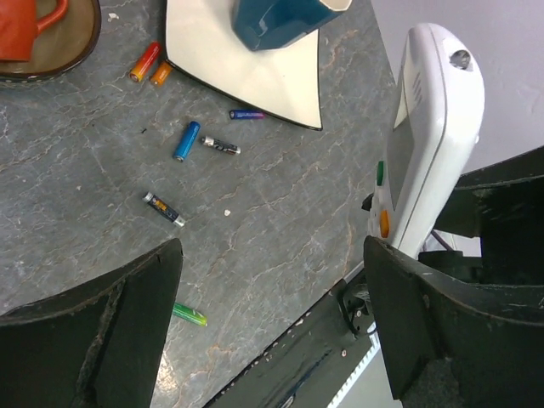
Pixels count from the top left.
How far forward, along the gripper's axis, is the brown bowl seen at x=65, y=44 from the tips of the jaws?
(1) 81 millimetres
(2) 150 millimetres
(2) 150 millimetres
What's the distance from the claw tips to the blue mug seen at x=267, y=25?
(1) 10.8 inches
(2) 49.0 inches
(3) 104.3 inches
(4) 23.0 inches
(1) 10.8 inches
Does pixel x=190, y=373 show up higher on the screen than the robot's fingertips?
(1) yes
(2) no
(2) no
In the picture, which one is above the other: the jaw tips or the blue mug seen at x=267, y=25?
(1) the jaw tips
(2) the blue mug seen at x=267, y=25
(2) the blue mug seen at x=267, y=25
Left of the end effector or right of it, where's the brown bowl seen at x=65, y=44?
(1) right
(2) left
(2) left
